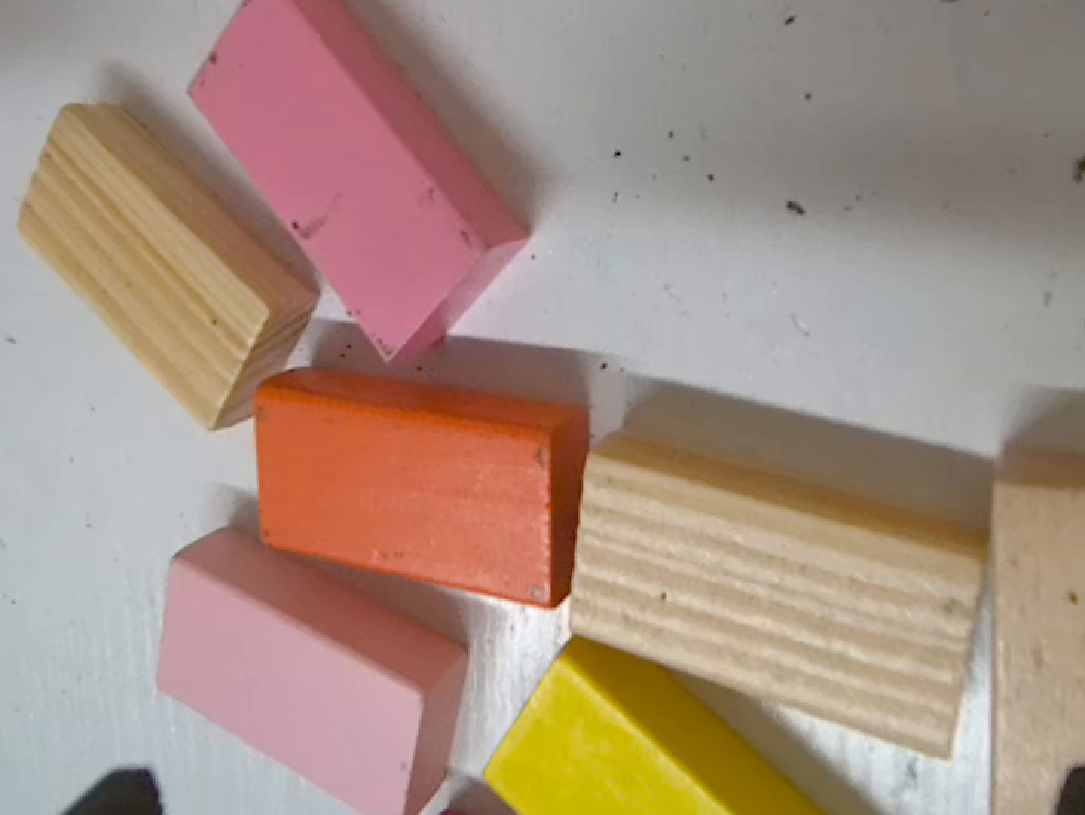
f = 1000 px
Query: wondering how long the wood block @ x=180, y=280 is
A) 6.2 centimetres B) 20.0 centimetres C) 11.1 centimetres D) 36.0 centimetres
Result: A
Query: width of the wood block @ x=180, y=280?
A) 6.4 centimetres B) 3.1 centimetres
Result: B
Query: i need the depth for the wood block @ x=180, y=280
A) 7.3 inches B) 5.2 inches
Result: A
